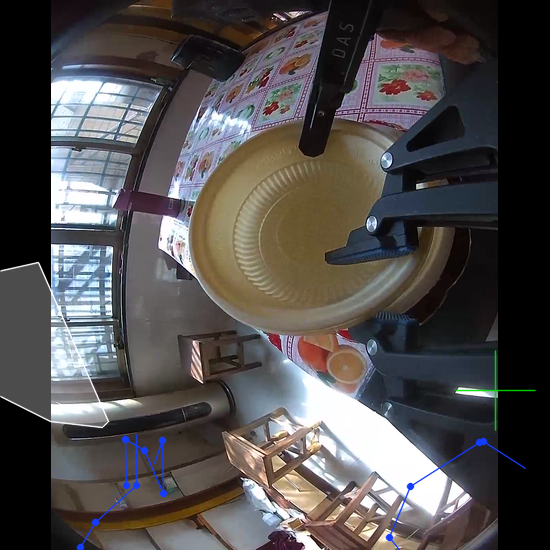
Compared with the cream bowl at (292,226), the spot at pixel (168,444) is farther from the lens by 109.8 cm.
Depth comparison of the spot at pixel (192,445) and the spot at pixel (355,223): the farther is the spot at pixel (192,445).
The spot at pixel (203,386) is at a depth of 168.8 cm.
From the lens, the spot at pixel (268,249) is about 14.4 cm away.
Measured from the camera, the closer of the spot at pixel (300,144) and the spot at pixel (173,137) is the spot at pixel (300,144).
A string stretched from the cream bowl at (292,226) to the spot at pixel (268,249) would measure 2.5 cm.
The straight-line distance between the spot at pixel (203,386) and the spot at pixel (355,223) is 195.8 cm.
